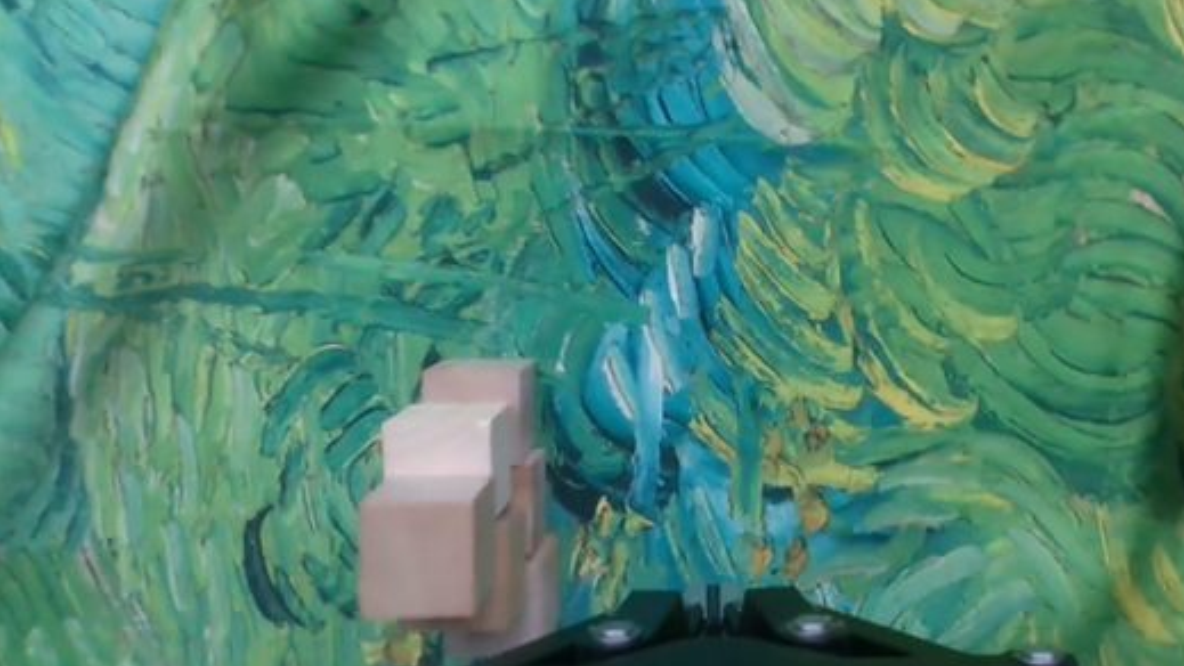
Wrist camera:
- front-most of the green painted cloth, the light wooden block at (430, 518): the light wooden block
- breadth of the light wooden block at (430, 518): 35 mm
